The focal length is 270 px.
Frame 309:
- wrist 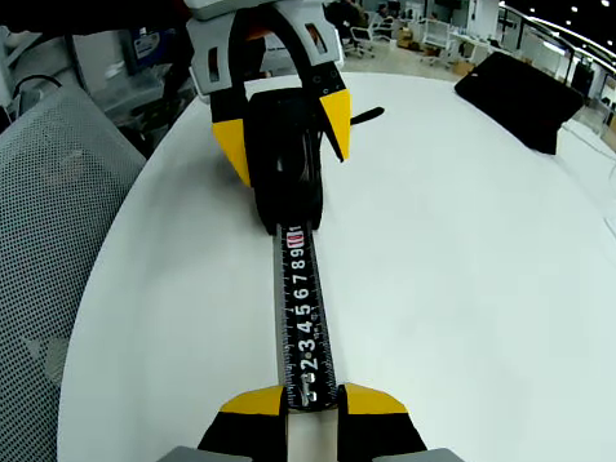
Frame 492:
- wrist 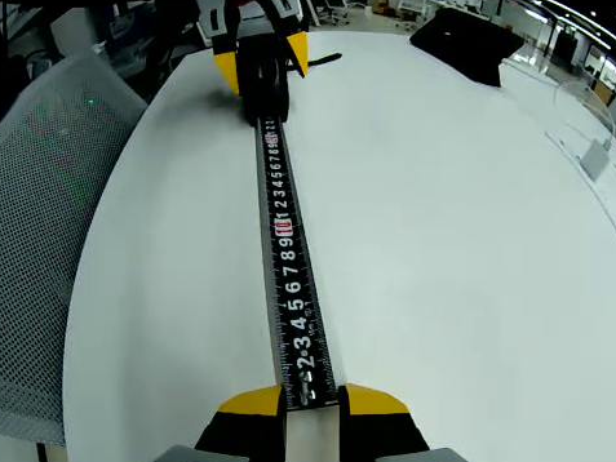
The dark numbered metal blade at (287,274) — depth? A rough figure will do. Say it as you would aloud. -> One hundred forty-eight millimetres.
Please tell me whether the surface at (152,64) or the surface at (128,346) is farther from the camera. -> The surface at (152,64).
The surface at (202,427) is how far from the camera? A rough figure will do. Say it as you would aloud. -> One hundred nine millimetres.
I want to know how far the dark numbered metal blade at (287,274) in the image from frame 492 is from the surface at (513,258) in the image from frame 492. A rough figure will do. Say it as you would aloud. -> One hundred sixty millimetres.
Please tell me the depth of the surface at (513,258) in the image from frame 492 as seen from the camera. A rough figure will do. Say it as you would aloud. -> One hundred fifty-six millimetres.
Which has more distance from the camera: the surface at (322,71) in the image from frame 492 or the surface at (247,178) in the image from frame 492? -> The surface at (322,71) in the image from frame 492.
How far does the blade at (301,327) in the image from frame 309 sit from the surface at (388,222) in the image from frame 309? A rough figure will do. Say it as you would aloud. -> One hundred millimetres.
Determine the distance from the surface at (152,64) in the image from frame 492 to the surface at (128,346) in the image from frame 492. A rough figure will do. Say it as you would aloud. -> One thousand two hundred thirty-nine millimetres.
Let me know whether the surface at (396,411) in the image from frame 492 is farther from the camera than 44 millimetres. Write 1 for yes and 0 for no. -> 1
